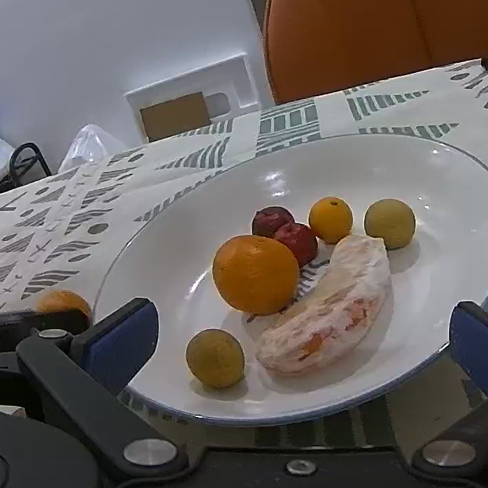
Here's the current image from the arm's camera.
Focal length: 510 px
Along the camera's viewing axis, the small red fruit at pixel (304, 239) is 26.9 centimeters out.
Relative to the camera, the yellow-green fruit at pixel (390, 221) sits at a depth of 25.8 centimeters.
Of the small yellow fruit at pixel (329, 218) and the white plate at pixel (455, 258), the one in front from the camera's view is the white plate.
